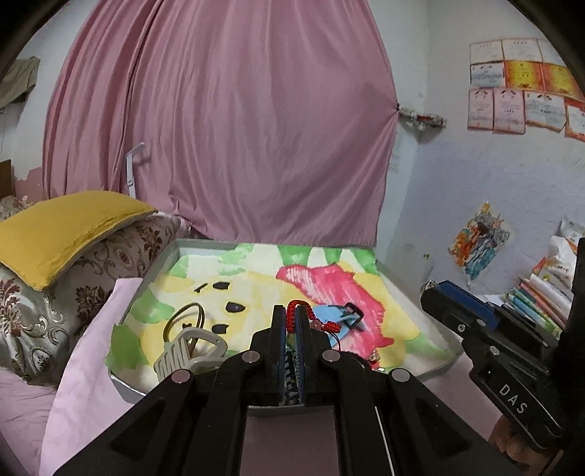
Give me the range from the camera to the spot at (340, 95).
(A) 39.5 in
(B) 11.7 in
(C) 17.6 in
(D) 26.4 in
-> (A) 39.5 in
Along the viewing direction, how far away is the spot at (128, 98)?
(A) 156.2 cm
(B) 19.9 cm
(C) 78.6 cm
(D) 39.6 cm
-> (C) 78.6 cm
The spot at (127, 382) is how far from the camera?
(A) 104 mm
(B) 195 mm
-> (A) 104 mm
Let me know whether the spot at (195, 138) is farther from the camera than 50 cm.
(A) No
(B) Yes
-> (B) Yes
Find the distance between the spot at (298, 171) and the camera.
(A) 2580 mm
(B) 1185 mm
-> (B) 1185 mm
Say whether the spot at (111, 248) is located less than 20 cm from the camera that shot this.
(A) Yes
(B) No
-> (B) No
